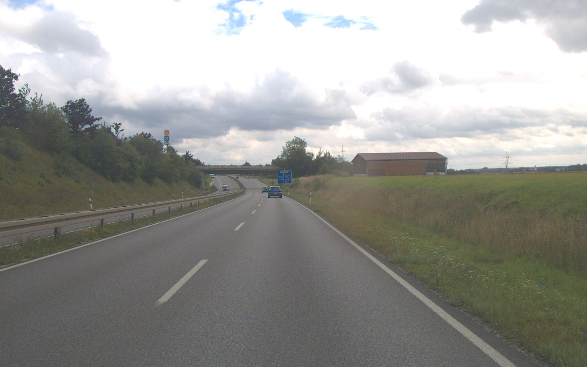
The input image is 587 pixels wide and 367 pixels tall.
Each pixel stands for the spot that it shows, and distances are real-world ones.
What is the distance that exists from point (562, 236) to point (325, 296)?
7411 millimetres

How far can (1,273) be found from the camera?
9761 mm

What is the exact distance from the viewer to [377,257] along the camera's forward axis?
11.9 metres

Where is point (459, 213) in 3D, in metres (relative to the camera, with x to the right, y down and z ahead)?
(6.14, 1.05, 19.82)

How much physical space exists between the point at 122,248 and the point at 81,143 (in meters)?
57.9

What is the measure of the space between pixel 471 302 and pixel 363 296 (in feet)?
4.72

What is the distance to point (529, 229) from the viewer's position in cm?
1409

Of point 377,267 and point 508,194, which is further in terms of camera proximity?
point 508,194

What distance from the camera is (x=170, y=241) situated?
50.2 ft

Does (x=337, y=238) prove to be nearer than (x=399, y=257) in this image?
No

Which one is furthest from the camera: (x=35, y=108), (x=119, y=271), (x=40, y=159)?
(x=35, y=108)

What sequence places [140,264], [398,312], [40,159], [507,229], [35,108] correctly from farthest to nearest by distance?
[35,108] > [40,159] > [507,229] > [140,264] > [398,312]

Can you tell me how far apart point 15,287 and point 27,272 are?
1.75 metres

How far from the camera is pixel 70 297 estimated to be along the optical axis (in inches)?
292

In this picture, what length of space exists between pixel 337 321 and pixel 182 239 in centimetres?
1044

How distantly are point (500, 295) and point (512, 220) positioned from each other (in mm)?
8450

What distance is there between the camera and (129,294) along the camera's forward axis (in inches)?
304

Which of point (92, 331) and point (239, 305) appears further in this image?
point (239, 305)

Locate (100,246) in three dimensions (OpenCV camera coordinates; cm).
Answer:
(-506, 158, 1413)

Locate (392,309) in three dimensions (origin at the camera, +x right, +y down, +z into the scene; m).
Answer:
(1.25, 1.51, 6.77)

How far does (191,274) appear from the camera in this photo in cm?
948

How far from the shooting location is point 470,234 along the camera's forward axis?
54.3 ft

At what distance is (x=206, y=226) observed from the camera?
21.3 m
